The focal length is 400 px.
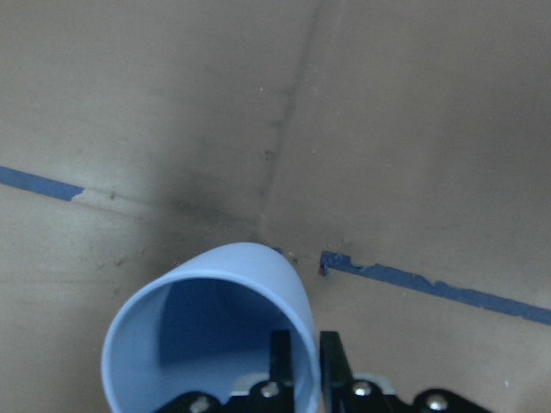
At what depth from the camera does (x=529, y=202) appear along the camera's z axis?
0.249 metres

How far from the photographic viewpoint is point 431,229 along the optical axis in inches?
9.78

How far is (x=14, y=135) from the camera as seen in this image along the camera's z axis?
229 mm

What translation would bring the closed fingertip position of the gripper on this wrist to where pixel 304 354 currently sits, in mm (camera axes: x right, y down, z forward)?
(0, 11, 26)

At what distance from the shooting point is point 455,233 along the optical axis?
0.819ft

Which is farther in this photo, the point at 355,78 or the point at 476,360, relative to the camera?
the point at 476,360

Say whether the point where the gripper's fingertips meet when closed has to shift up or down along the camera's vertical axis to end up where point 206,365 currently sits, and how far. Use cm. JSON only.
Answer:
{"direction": "down", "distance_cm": 2.0}

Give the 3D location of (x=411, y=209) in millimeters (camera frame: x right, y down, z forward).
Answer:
(81, 2, 246)

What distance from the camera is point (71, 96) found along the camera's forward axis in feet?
0.747

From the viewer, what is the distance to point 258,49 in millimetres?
229

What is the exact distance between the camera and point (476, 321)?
0.848 feet

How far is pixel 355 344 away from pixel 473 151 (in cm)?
14.1

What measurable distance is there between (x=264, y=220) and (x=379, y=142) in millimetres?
84

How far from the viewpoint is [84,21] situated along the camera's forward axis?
0.730 ft

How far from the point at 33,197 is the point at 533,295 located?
31.8 centimetres

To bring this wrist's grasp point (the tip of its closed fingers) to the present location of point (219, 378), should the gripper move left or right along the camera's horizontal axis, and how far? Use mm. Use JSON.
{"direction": "left", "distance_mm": 41}

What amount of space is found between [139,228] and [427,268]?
0.592 ft

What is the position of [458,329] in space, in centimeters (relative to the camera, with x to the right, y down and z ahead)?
(11.7, 8.1, 25.9)

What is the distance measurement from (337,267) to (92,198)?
15.4 cm

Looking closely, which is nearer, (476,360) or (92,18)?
(92,18)

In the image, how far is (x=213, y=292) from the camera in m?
0.245

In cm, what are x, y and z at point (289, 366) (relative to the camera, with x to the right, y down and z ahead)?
(0.3, 5.2, 12.9)

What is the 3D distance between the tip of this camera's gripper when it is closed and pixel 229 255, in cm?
5.9

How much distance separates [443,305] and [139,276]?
0.193m

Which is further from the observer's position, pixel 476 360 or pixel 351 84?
pixel 476 360
